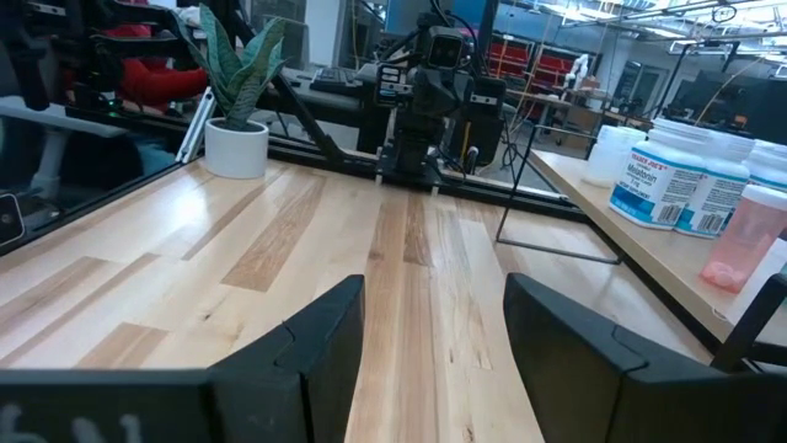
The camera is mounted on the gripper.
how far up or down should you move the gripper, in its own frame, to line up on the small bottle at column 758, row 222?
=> Down: 2.6 cm
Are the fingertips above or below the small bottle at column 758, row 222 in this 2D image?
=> Below
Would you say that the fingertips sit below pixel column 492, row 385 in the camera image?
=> No
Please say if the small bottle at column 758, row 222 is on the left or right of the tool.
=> Right
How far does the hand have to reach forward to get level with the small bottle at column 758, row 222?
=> 12.7 cm
